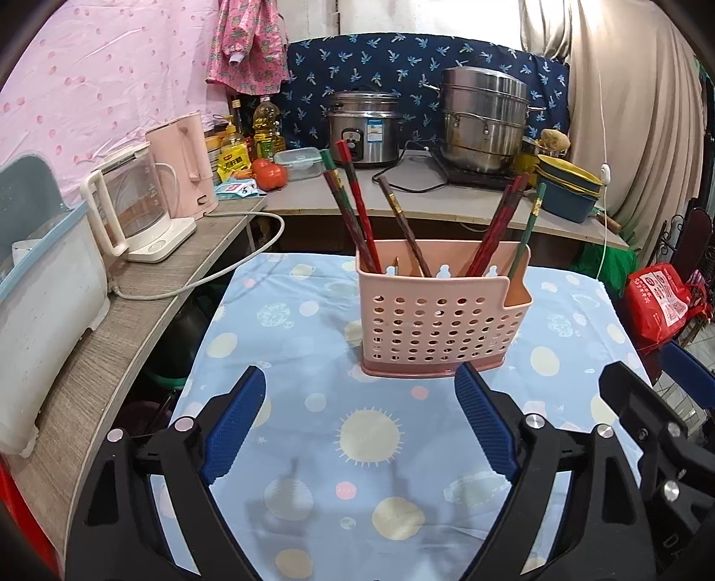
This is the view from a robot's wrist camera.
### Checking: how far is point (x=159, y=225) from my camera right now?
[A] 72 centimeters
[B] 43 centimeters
B

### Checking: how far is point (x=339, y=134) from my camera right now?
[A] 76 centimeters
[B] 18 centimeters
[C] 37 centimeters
A

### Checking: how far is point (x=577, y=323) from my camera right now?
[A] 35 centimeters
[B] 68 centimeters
A

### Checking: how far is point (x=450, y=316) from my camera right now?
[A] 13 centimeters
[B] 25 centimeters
B

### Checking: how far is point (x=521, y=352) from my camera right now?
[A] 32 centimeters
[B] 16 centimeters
A

